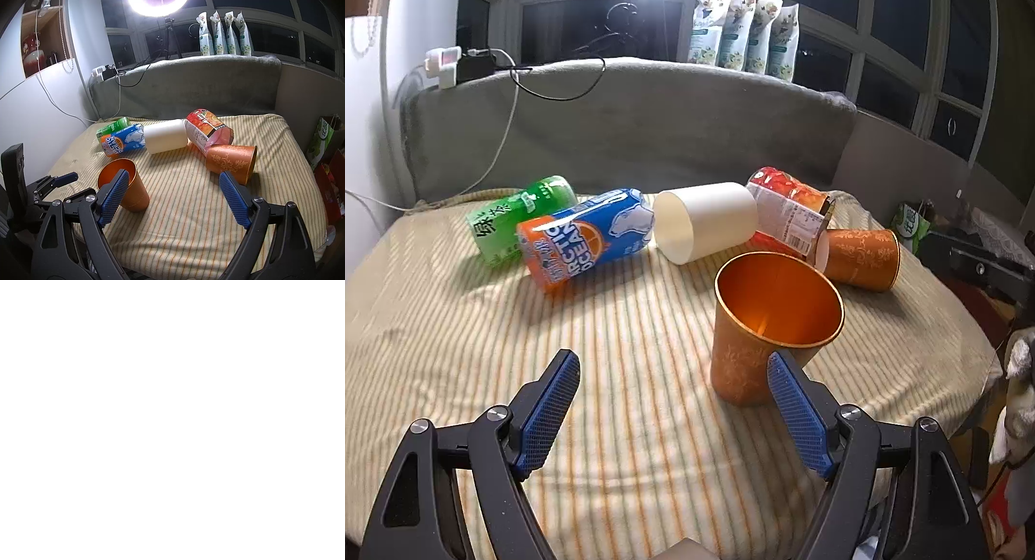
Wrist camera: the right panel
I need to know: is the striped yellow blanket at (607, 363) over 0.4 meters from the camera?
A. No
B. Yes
A.
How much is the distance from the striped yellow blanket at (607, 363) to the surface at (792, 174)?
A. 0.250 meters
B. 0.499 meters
B.
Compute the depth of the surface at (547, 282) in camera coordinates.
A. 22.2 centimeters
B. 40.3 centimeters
A.
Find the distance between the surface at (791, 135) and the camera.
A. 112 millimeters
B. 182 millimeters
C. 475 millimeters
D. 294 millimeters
C.
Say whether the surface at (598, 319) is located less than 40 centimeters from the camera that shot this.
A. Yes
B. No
A.
